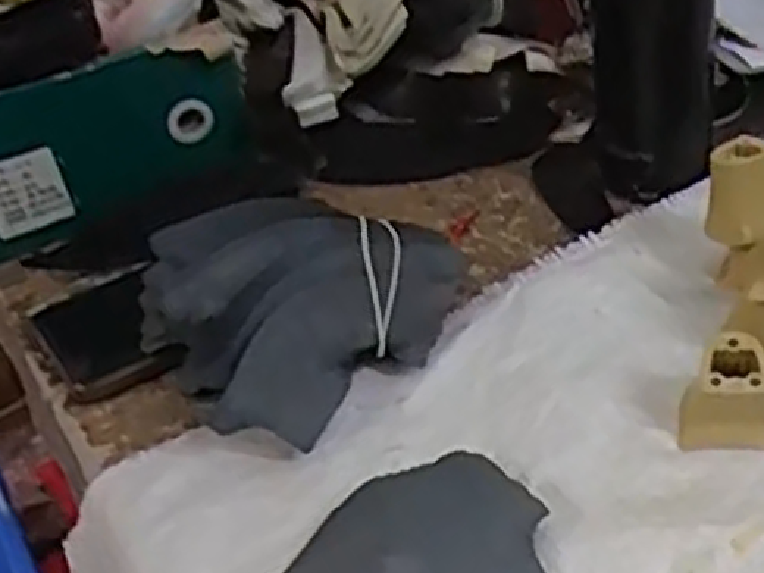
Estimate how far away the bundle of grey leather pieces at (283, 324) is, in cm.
48.8
